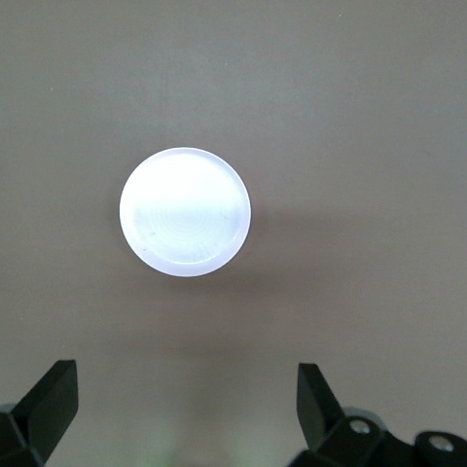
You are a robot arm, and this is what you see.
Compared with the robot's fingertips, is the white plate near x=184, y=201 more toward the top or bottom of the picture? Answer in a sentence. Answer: The white plate near x=184, y=201 is closer to the top edge than the robot's fingertips.
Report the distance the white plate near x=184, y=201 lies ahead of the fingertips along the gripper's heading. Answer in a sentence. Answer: Looking down the gripper's axis, the fingertips are behind the white plate near x=184, y=201 by 15.3 in.
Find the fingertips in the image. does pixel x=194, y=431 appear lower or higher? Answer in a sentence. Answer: Pixel x=194, y=431 is lower in the image.
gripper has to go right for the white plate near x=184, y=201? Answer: no
